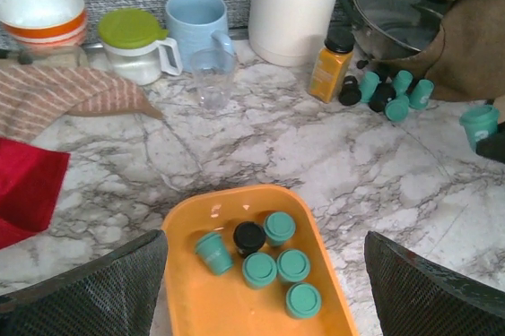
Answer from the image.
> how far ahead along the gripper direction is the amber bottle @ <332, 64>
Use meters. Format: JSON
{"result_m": 0.394}
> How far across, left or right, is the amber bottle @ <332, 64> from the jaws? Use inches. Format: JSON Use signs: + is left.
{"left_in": -4.0}
